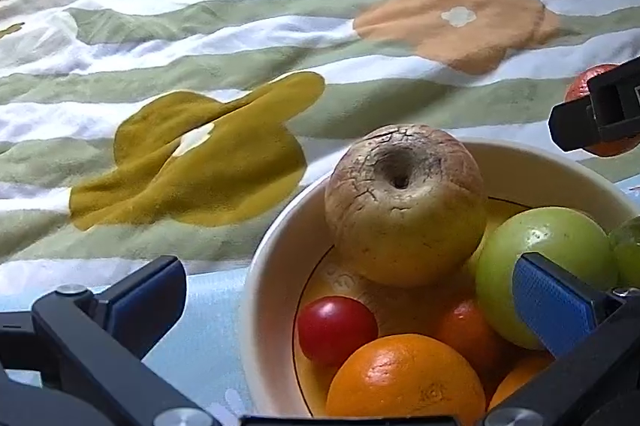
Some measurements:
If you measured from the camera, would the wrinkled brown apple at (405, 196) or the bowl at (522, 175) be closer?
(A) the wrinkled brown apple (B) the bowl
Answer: (A) the wrinkled brown apple
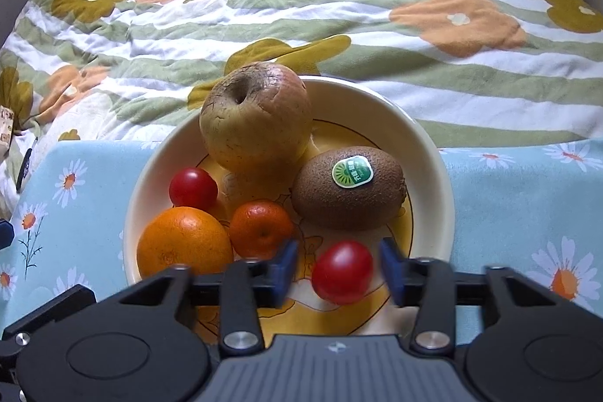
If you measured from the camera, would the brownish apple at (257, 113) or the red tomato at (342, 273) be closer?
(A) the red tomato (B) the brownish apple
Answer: (A) the red tomato
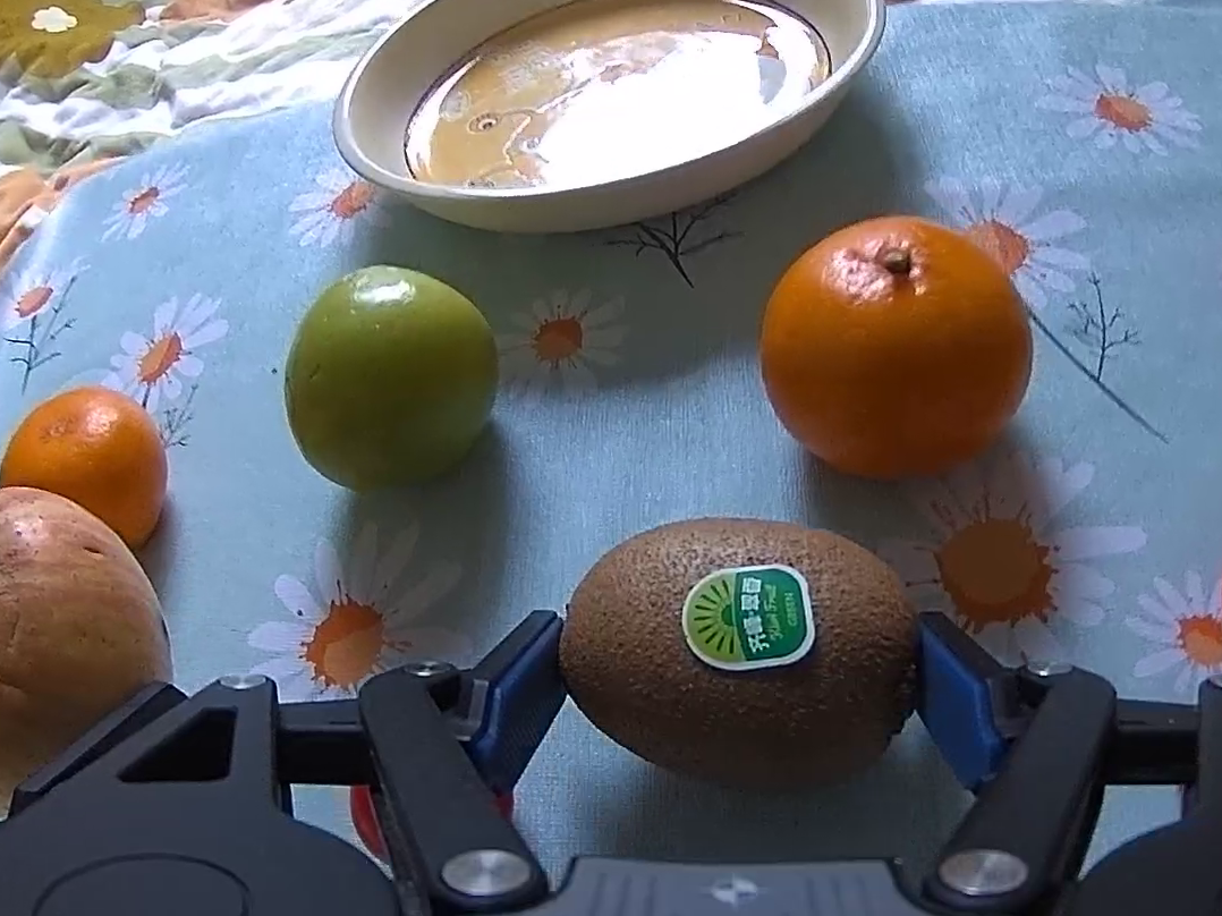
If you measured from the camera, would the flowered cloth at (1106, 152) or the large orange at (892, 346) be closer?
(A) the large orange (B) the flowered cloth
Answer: (A) the large orange
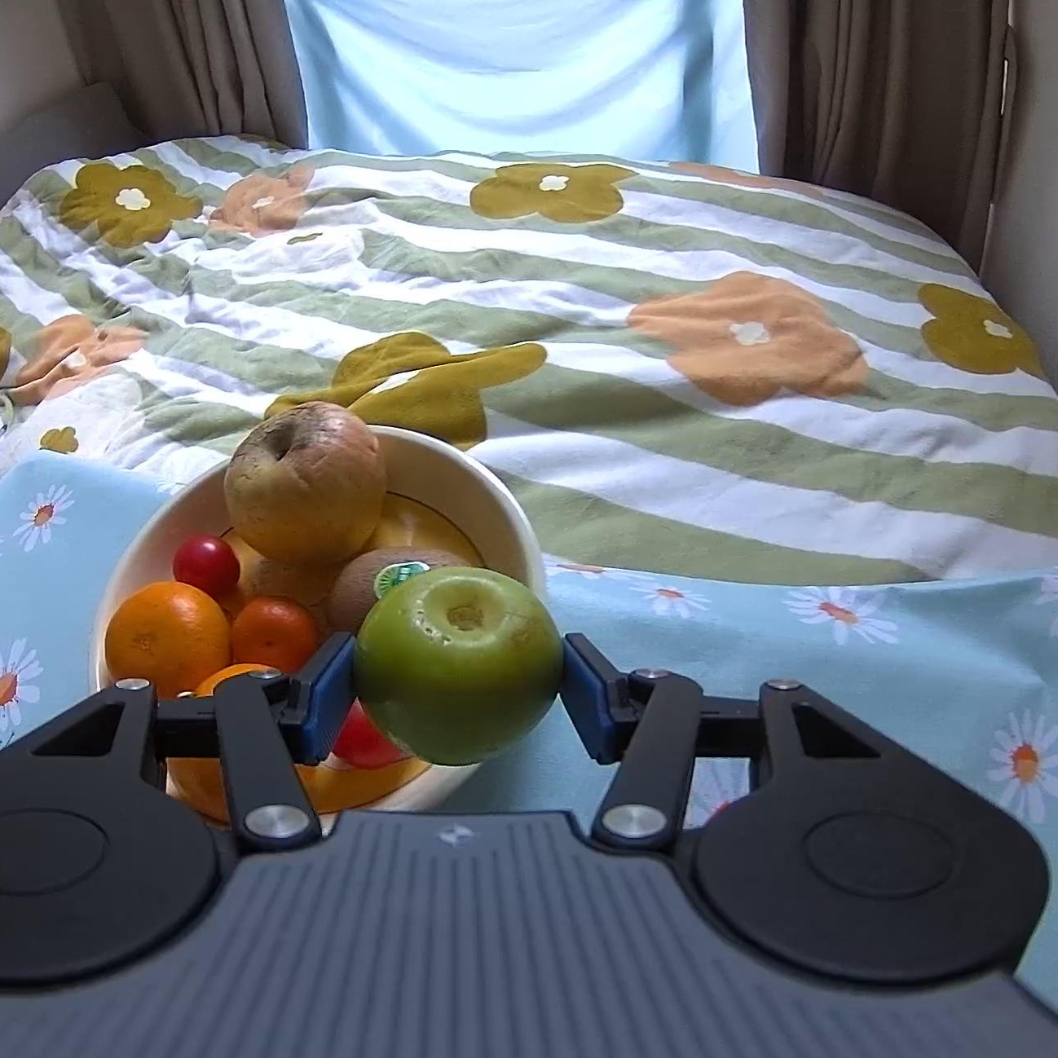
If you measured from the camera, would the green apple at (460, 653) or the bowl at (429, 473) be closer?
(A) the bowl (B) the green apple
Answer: (B) the green apple
